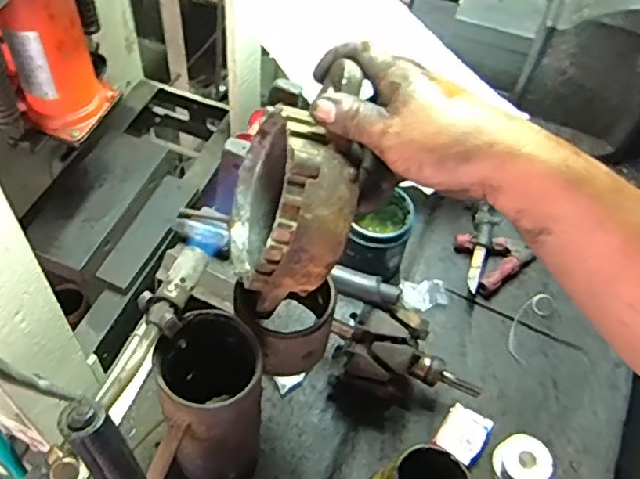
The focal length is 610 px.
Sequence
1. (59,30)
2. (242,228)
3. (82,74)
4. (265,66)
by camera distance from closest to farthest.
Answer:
(242,228), (59,30), (82,74), (265,66)

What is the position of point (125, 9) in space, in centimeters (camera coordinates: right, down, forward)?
(-39.1, -45.9, 121.3)

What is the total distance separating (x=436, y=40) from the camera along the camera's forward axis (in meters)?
0.98

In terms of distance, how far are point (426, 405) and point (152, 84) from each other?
967 millimetres

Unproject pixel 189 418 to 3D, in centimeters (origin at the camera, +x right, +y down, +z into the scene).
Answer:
(-10.4, 14.3, 47.0)

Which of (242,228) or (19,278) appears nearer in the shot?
(242,228)

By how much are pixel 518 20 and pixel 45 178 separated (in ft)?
5.17

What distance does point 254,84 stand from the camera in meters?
1.11

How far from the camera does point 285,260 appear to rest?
0.43 metres

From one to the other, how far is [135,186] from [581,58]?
0.74 metres

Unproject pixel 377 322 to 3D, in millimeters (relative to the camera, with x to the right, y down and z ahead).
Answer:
(61, 91, 662)

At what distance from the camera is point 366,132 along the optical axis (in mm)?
412

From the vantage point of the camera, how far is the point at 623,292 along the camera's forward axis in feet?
1.31

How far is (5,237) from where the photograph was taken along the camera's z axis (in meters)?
0.62

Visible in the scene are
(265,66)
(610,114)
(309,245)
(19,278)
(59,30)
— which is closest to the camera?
(309,245)

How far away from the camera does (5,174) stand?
186.3 centimetres

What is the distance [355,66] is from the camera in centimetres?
43.8

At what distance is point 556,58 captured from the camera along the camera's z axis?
0.91 metres

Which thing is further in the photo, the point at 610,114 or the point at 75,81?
the point at 610,114

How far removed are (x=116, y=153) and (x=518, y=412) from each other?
828 millimetres

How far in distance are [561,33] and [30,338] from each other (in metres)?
0.81

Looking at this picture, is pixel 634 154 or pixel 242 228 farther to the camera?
pixel 634 154

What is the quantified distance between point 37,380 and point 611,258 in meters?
0.46
